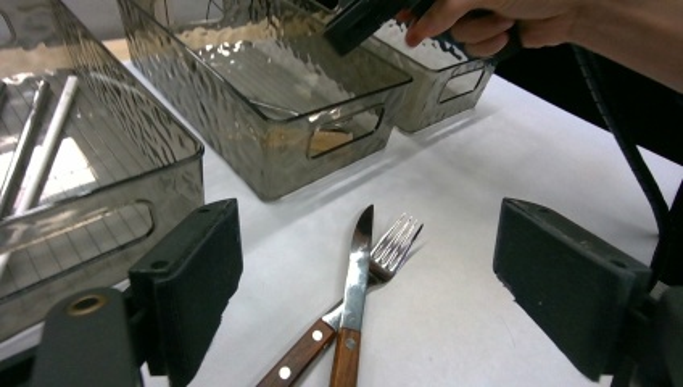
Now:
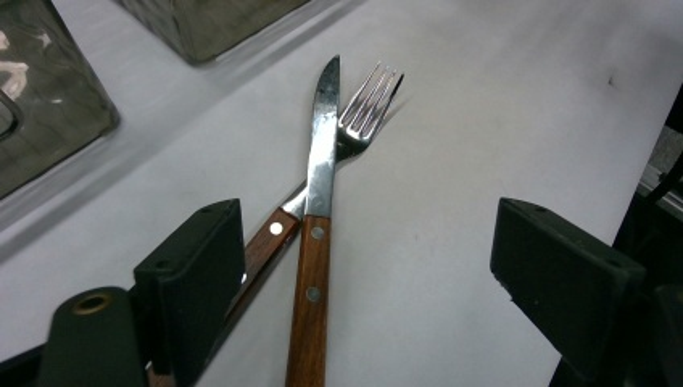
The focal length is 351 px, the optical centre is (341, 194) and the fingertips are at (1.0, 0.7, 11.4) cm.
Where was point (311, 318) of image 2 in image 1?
out of view
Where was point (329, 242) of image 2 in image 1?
[358, 353]
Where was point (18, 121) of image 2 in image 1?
[154, 228]
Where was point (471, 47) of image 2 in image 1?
[475, 207]
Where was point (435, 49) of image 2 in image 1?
[448, 206]
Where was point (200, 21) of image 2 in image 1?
[275, 171]
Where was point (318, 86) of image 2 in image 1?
[358, 224]
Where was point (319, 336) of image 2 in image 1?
out of view
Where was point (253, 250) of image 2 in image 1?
[298, 351]
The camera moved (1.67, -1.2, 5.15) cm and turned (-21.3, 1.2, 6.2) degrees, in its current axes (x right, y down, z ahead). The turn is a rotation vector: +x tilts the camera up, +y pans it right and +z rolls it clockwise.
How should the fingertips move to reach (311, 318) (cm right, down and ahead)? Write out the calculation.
In image 1: out of view, so can't triangulate
Depth: about 14.7 cm
Right of the camera = (x - centre x) * depth / focal length = (311 - 341) * 14.7 / 351 = -1.3 cm
Down from the camera = (y - centre y) * depth / focal length = (318 - 194) * 14.7 / 351 = 5.2 cm
Offset = (right, down, depth) - fingertips = (-1.3, 5.2, 14.7) - (1.0, 0.7, 11.4) = (-2.3, 4.5, 3.3) cm
Is that point where the fingertips would close? no
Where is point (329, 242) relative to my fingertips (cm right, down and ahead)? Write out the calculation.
In image 1: (358, 353)
Lens distortion: small
With the camera's turn undone = (358, 353) rotated by (21.3, -1.2, -6.2) degrees = (358, 211)
Parallax in y = 211 - 242 = -31 px
Pixels from centre = 211 - 194 = 17 px
Depth = (focal length * move down - pixels from centre * move ahead) / parallax = (351 * (-1.2) - 17 * 5.15) / (-31) = (-421.2 - 87.55) / (-31) = -508.75 / (-31) = 16.4 cm
Right of the camera = (x - centre x) * depth / focal length = (329 - 341) * 16.4 / 351 = -0.6 cm
Down from the camera = (y - centre y) * depth / focal length = (242 - 194) * 16.4 / 351 = 2.2 cm
Offset = (right, down, depth) - fingertips = (-0.6, 2.2, 16.4) - (1.0, 0.7, 11.4) = (-1.6, 1.5, 5.0) cm
Is that point where the fingertips would close? no
